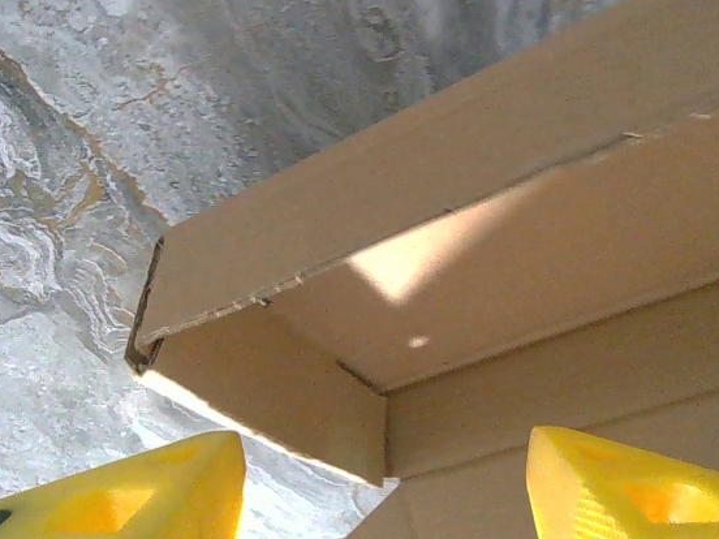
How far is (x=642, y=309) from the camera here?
237mm

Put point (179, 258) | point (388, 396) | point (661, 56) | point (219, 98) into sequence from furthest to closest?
point (388, 396)
point (219, 98)
point (179, 258)
point (661, 56)

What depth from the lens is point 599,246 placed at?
0.204 m

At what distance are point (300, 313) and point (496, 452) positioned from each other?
11.4 centimetres

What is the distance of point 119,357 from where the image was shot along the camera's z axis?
0.683ft

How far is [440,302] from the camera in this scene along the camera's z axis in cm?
22.4

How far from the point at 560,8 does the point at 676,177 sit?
0.350 ft

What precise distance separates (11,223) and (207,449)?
133mm

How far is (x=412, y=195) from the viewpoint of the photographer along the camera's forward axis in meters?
0.126

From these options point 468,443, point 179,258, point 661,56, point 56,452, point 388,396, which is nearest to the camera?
point 661,56

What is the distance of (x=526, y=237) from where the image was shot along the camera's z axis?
0.196m

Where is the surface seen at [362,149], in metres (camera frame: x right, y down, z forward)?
(0.001, -0.035, 0.147)

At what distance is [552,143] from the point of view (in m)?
0.114

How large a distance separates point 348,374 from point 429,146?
0.153 m

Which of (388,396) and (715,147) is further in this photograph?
(388,396)

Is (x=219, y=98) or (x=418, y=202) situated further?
(x=219, y=98)

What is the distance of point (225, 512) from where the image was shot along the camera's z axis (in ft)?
0.279

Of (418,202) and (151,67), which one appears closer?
(418,202)

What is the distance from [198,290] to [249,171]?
0.228 feet

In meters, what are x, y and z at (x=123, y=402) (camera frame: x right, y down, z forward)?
(-0.100, 0.056, 0.218)

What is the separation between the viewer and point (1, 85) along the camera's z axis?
151mm

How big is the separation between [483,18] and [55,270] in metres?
0.197

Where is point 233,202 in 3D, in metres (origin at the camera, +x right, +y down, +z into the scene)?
(-0.040, -0.021, 0.163)
